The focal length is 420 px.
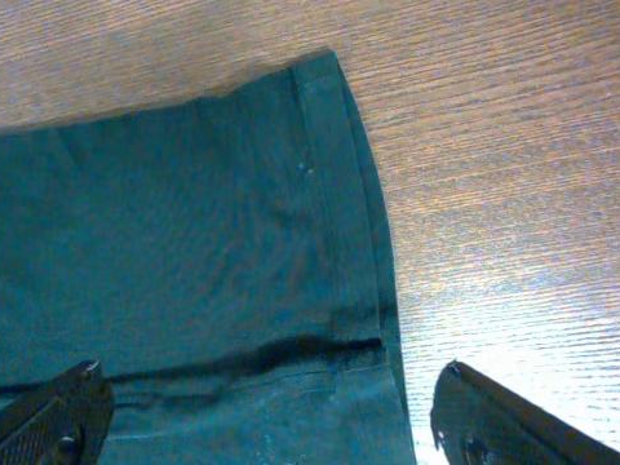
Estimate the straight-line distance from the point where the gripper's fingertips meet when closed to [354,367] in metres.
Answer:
0.15

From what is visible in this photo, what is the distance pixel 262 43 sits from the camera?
0.752ft

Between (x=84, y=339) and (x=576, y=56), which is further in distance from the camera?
(x=84, y=339)

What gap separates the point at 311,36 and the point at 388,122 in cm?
6.2

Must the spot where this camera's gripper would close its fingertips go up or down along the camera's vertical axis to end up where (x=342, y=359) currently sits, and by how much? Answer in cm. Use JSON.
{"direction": "down", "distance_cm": 3.5}

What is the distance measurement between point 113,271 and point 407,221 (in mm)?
171

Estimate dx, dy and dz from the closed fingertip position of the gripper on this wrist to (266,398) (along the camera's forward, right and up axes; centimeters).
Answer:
(14.0, -1.6, -5.9)

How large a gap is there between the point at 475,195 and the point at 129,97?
20.0 centimetres

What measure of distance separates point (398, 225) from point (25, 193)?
0.22m

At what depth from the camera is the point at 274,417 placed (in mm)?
234

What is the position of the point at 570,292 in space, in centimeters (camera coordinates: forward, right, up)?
(22.4, 13.1, -3.0)

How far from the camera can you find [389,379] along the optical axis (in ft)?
0.76

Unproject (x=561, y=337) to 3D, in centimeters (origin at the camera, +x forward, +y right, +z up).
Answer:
(22.5, 12.7, -5.4)

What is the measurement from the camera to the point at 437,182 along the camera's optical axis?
226mm

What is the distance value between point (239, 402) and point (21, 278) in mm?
154

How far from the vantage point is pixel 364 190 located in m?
0.23

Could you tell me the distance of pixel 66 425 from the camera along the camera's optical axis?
7.4 centimetres

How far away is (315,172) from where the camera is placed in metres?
0.23

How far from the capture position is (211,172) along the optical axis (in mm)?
233

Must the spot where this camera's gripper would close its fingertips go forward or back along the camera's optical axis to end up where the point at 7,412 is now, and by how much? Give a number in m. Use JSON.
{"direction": "back", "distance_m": 0.031}

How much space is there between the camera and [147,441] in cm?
23.9

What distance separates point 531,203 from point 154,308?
0.696ft

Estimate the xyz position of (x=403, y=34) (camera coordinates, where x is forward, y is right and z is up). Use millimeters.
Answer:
(225, 49, 104)
